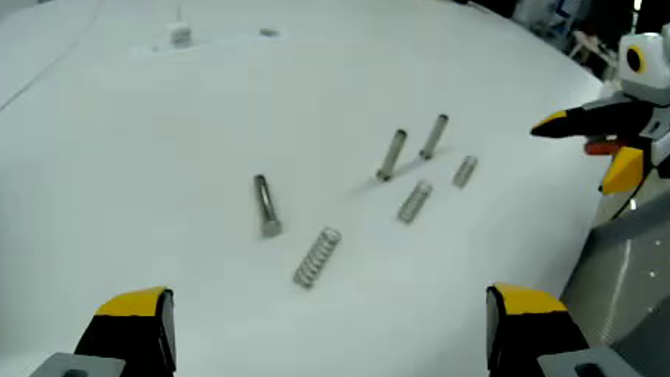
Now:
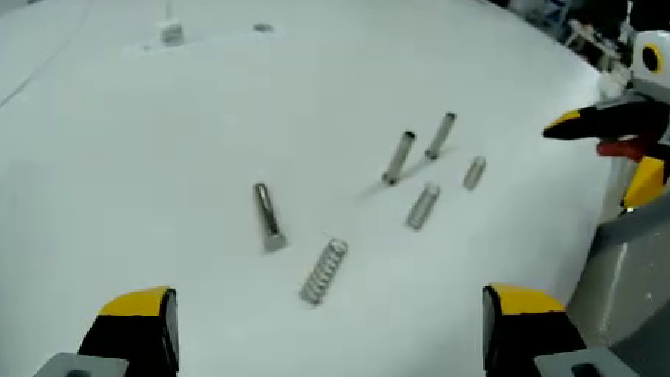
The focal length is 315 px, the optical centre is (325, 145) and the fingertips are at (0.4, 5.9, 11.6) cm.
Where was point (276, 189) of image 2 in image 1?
[274, 181]
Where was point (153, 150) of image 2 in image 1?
[159, 144]
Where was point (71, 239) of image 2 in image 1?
[76, 230]
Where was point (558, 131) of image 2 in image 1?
[545, 130]
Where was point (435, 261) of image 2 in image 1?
[425, 254]
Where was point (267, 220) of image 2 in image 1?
[265, 209]
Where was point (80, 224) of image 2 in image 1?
[86, 216]
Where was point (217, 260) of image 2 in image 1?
[215, 246]
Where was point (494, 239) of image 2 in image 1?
[485, 235]
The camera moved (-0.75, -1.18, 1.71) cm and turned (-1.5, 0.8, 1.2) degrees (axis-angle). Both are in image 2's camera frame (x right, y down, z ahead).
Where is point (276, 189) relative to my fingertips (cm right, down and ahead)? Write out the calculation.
In image 1: (274, 181)
Lens distortion: small
With the camera's turn undone = (274, 181) rotated by (1.5, -0.8, -1.2) degrees = (270, 174)
Parallax in y = 174 - 189 = -15 px
Pixels from centre = 174 - 145 = 29 px
Depth = (focal length · move down - pixels from centre · move ahead) / parallax = (315 · (-1.18) - 29 · 1.71) / (-15) = (-371.7 - 49.59) / (-15) = -421.29 / (-15) = 28.1 cm
Right of the camera = (x - centre x) · depth / focal length = (276 - 325) · 28.1 / 315 = -4.4 cm
Down from the camera = (y - centre y) · depth / focal length = (189 - 145) · 28.1 / 315 = 3.9 cm
Offset = (right, down, depth) - fingertips = (-4.4, 3.9, 28.1) - (0.4, 5.9, 11.6) = (-4.8, -2.0, 16.5) cm
Would closing now pinch that exact spot? no
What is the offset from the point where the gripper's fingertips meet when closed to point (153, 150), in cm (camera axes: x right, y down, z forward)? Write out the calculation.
In image 1: (159, 144)
Lens distortion: too large to triangulate
Estimated depth ≈ 27.5 cm
Right of the camera ≈ -16.8 cm
Down from the camera ≈ 0.5 cm
Offset = (right, down, depth) - fingertips = (-16.8, 0.5, 27.5) - (0.4, 5.9, 11.6) = (-17.2, -5.4, 15.9) cm
Would closing now pinch that exact spot? no
